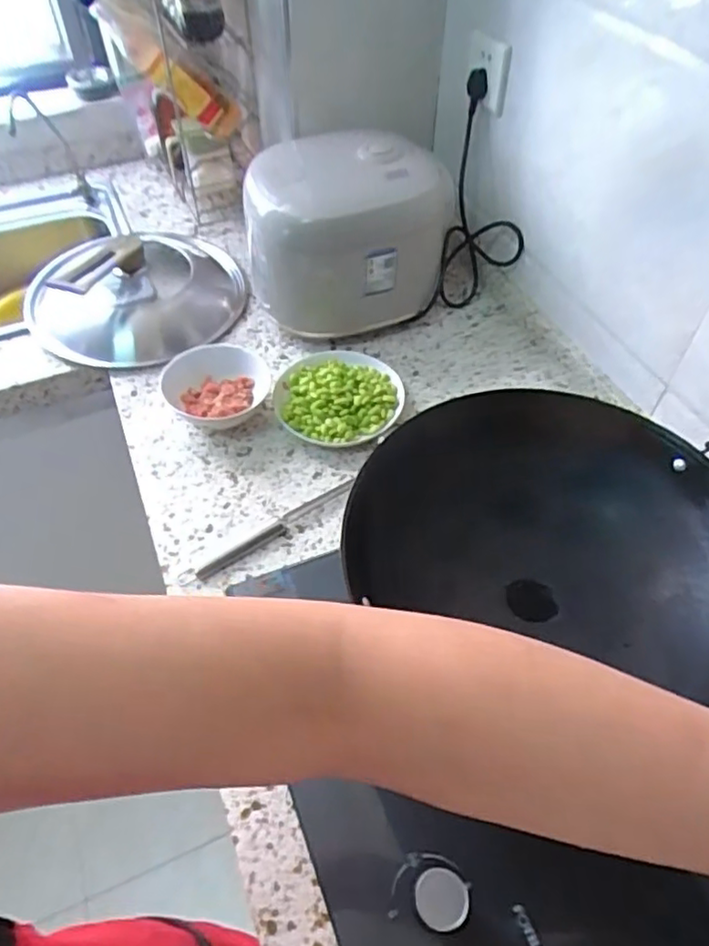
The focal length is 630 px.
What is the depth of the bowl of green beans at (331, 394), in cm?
84.0
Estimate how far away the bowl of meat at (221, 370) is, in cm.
83.8
